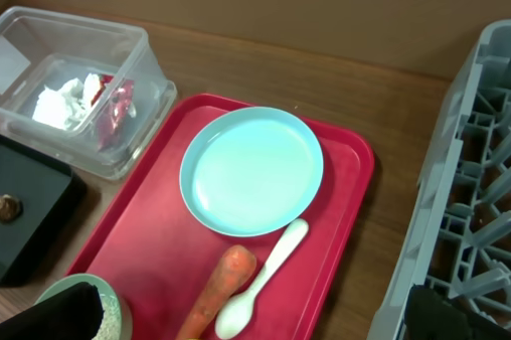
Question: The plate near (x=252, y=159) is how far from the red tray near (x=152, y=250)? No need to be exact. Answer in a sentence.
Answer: The plate near (x=252, y=159) lies at a distance from the red tray near (x=152, y=250) of about 17 centimeters.

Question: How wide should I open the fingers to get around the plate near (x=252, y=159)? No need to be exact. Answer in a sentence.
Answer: For the plate near (x=252, y=159), the width is 18 centimeters.

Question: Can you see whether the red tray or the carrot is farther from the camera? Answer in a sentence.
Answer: Comparing the carrot and the red tray, the more distant object is the red tray.

